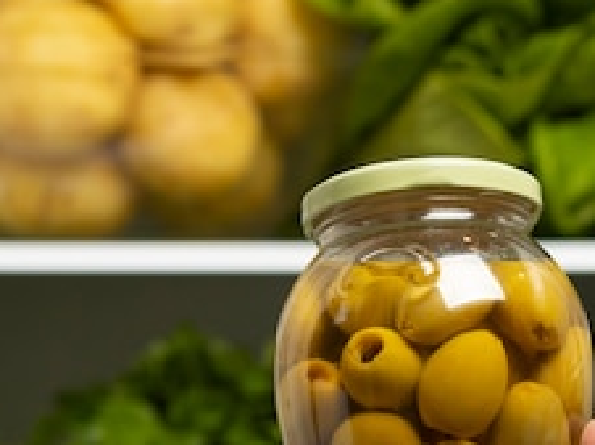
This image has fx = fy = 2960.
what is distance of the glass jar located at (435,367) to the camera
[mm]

roughly 724 millimeters

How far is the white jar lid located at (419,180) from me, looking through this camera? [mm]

roughly 743 millimeters

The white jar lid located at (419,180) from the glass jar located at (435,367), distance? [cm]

roughly 5.1 centimeters

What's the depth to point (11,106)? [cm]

roughly 109.0 centimeters

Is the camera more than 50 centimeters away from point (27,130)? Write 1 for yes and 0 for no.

1

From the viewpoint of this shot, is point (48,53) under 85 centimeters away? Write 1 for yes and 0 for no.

0

